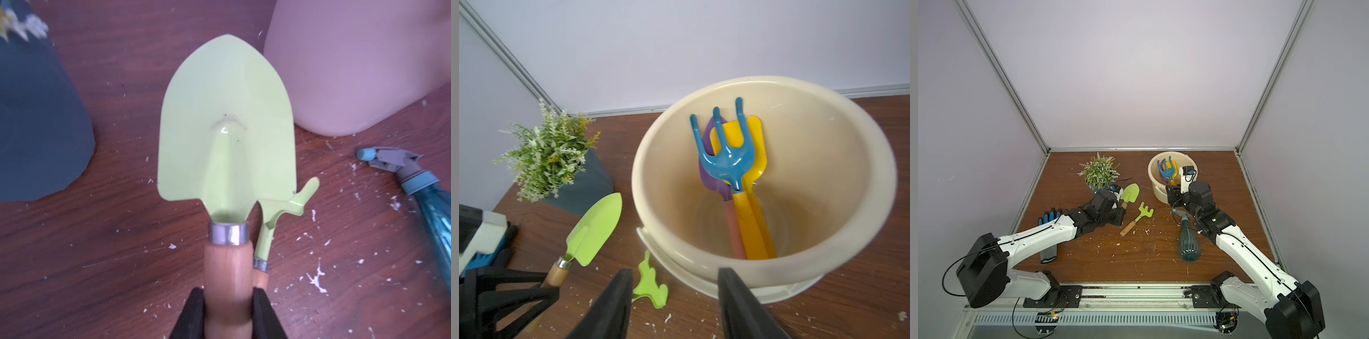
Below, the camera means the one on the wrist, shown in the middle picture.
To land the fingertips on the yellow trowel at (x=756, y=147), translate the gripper 0.11 metres right, 0.01 metres up and 0.16 metres forward.
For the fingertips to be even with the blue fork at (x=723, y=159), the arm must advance 0.14 metres.
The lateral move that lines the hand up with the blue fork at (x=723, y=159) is 0.07 metres right.
